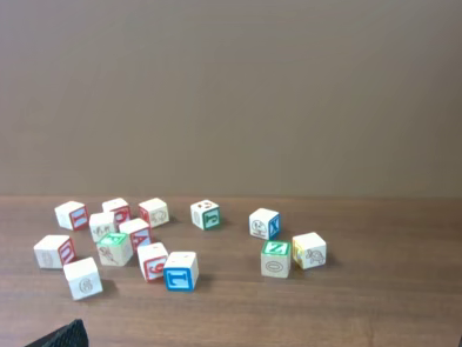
Prompt: Horizontally, is the blue-edged cube @ <180, 266> to the left or right of the gripper in the frame?
(A) left (B) right
Response: A

Prompt: in this photo, which way does the bee cube @ <308, 244> have to slide to end up at the blue-edged cube @ <180, 266>: right or left?
(A) right (B) left
Response: B

Prompt: Horizontally, is the gripper on the left of the pale cube @ <81, 271>?
(A) Yes (B) No
Response: B

Prompt: Is the gripper's fingertip position short of the pale cube @ <81, 271> after moving 40 centimeters forward?
(A) Yes (B) No
Response: B

